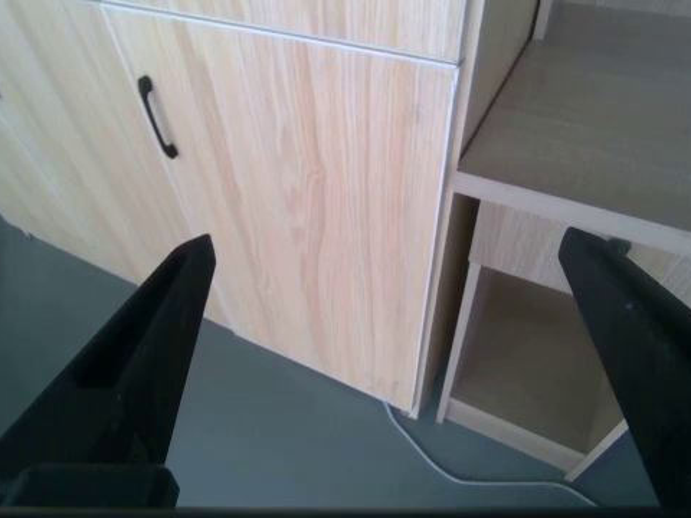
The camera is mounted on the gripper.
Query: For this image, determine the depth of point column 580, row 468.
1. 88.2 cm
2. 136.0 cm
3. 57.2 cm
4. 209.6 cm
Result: 1. 88.2 cm
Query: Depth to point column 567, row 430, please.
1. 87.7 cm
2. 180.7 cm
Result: 1. 87.7 cm
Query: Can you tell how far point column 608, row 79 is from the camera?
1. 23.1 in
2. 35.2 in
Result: 1. 23.1 in
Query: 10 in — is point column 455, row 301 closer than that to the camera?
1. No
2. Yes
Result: 1. No
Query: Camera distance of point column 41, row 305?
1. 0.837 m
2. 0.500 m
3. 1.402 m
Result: 3. 1.402 m
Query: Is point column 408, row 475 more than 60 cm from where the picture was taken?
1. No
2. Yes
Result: 2. Yes
